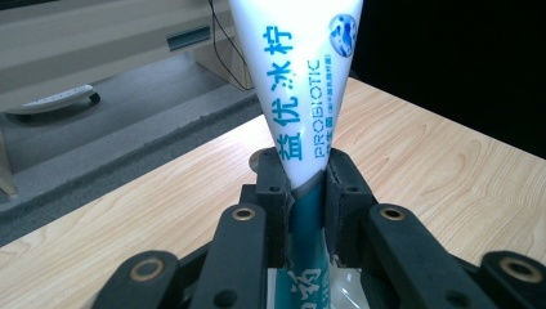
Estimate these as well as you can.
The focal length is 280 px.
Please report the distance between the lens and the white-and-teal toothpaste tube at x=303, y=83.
8.1 centimeters
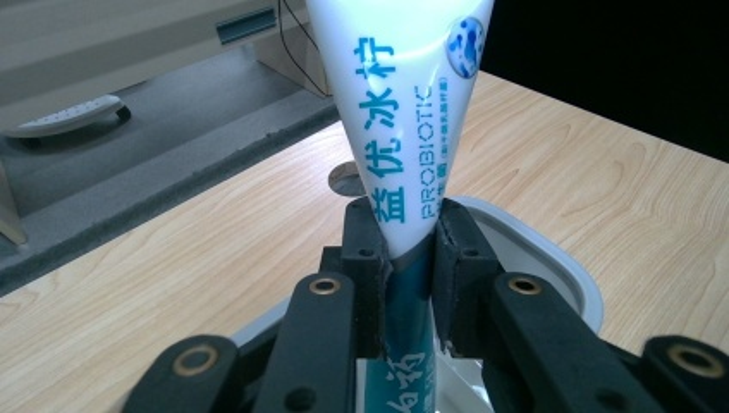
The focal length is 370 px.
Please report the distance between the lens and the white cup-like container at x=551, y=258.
14.1 centimeters
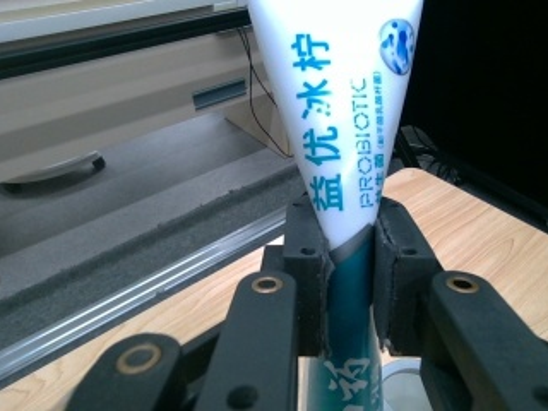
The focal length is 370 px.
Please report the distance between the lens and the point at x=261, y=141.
181.4 centimeters
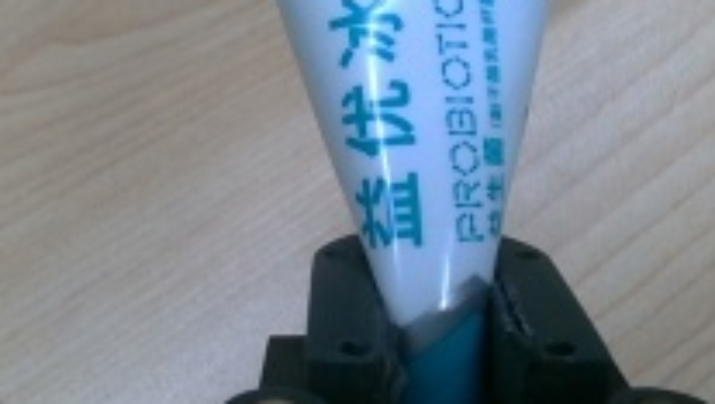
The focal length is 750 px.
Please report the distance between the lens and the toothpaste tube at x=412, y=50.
8.8 centimeters
